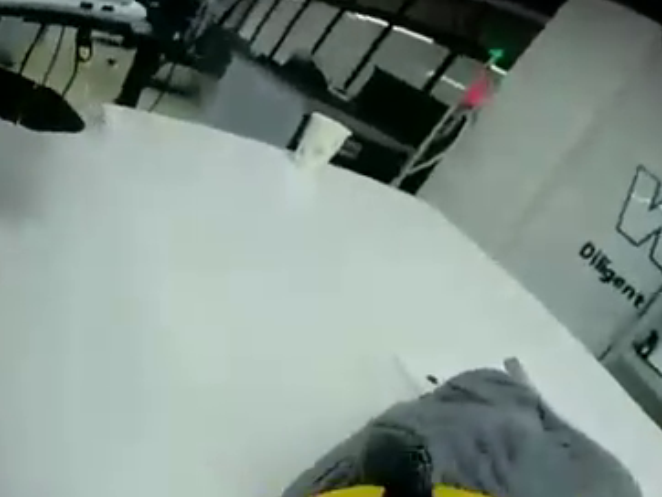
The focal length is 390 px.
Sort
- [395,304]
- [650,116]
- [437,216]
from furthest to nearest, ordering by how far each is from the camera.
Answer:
[650,116]
[437,216]
[395,304]

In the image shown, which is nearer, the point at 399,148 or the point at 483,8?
the point at 399,148

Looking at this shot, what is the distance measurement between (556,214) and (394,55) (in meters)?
2.539

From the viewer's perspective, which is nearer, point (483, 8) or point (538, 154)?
point (538, 154)

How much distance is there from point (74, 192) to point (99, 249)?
0.076 m

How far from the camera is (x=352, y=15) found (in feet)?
13.656

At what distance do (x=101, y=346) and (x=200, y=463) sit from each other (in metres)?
0.077

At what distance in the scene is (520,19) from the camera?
277.9cm

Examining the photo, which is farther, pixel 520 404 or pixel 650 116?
pixel 650 116

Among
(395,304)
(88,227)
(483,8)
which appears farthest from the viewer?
(483,8)

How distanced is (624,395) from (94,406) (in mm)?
844

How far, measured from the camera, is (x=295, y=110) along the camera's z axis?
77.79 inches

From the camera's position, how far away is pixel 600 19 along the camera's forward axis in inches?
72.80

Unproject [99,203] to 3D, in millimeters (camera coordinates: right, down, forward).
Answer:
(-180, -41, 261)

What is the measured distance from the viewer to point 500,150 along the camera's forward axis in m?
2.327

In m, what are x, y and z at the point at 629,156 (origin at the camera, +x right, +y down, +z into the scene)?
(1.821, -0.676, 1.865)

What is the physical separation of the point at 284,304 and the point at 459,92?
3.515 m

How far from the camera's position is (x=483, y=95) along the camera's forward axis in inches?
91.56

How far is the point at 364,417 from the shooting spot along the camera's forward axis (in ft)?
0.709

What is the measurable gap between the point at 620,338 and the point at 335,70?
398.1 centimetres

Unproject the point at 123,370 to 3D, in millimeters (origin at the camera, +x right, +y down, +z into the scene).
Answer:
(-103, 53, 162)

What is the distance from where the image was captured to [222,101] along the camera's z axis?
2.426m

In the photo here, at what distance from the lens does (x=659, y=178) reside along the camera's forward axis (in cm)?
173.7
